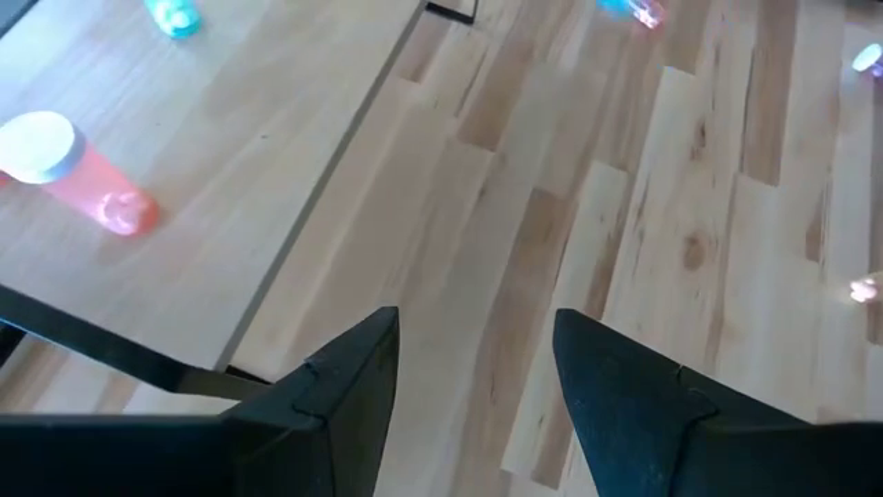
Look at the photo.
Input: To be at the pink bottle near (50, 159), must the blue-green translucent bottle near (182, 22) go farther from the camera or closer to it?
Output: closer
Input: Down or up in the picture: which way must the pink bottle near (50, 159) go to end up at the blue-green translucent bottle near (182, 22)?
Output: up
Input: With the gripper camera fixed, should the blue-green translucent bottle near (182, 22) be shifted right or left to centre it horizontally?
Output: right
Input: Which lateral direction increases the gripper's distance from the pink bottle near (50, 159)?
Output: right
